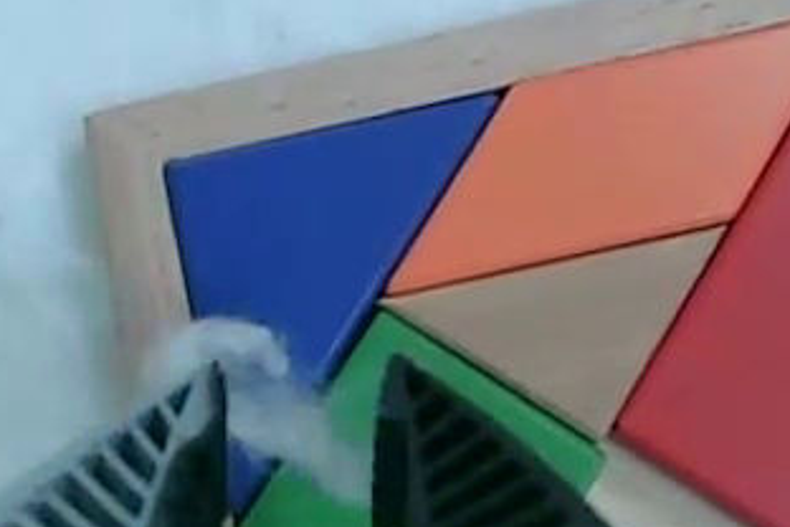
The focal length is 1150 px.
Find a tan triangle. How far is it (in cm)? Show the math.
Location: (570, 330)
Edges: (552, 265), (588, 431)
Size in pixels = sqrt((588 - 552)**2 + (431 - 265)**2) = 170 px
Actual size ~ 2.1 cm
Distance from the camera = focal length * actual size / size in pixels = 1150 * 2.1 / 170 = 14.2 cm
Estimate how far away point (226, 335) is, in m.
0.142
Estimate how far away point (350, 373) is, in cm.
14.1
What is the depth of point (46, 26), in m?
0.155
